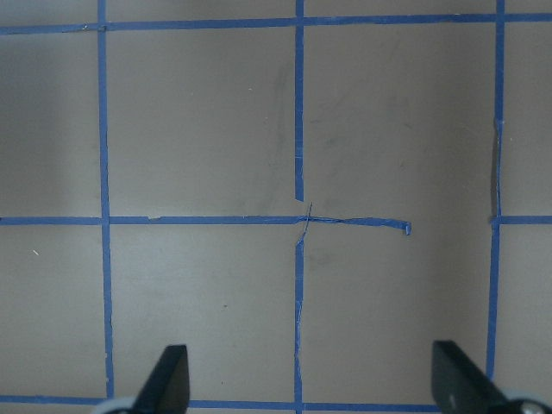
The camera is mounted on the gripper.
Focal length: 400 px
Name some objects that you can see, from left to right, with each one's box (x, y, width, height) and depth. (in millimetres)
- blue tape: [0, 216, 101, 10], 510 mm
- blue tape: [0, 395, 104, 10], 529 mm
- blue tape: [0, 23, 99, 12], 490 mm
- blue tape: [294, 228, 12, 185], 498 mm
- blue tape: [486, 222, 14, 157], 490 mm
- blue tape: [498, 216, 54, 9], 483 mm
- blue tape: [505, 13, 47, 9], 466 mm

